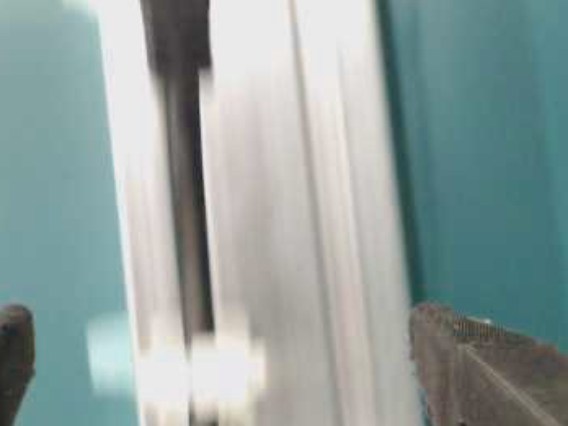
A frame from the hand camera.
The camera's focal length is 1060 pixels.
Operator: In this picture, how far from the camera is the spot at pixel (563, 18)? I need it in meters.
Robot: I'd say 0.27 meters.
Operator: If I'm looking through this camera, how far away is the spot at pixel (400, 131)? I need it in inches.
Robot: Approximately 10 inches.
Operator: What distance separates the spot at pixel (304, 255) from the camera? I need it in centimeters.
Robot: I'd say 24 centimeters.
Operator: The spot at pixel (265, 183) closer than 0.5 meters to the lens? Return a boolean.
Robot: true
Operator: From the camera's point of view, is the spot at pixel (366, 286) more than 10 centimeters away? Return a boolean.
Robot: true
